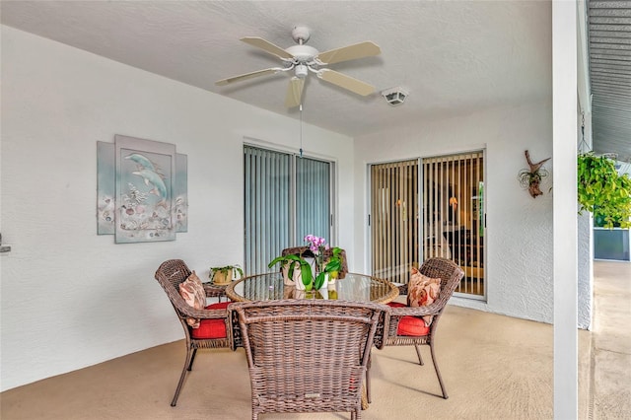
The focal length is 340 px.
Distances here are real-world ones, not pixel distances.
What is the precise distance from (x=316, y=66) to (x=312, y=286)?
1609 millimetres

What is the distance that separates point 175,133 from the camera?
3.27 meters

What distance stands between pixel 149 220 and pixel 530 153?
13.5ft

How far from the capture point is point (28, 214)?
2416 mm

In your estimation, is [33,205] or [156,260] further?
[156,260]

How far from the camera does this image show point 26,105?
242 centimetres

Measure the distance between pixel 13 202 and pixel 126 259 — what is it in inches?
34.6

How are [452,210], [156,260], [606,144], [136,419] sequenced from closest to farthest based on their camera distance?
[136,419] → [156,260] → [452,210] → [606,144]

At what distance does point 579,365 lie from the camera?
8.80 ft

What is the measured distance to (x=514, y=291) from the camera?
3984 millimetres

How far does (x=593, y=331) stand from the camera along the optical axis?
3.49 m

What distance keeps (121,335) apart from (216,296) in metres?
0.92

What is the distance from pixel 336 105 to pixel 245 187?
143 cm

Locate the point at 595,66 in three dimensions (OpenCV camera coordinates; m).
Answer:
(2.28, -1.17, 2.76)

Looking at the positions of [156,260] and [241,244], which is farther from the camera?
[241,244]

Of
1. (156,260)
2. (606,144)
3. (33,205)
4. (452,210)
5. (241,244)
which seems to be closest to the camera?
(33,205)

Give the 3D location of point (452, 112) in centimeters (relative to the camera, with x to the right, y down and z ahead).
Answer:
(170, -121, 421)

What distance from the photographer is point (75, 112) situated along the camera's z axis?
2.65 metres

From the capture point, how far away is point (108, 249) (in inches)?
111

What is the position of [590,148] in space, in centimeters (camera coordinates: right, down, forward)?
(313, -70, 386)

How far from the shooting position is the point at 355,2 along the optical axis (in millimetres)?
2029

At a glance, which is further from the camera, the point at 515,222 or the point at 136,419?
the point at 515,222

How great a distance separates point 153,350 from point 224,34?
2686mm
